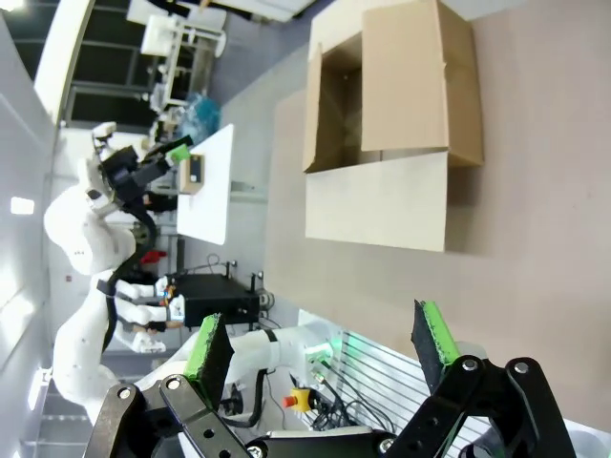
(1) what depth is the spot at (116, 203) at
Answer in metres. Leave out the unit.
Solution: 0.573
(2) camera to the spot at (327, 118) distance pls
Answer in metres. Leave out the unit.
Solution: 0.706
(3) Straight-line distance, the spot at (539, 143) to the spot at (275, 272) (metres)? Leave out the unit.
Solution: 0.788
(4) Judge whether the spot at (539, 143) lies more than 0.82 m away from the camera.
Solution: No
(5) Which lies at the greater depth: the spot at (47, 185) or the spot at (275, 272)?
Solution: spot at (47, 185)
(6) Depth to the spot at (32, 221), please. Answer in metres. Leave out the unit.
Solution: 3.788
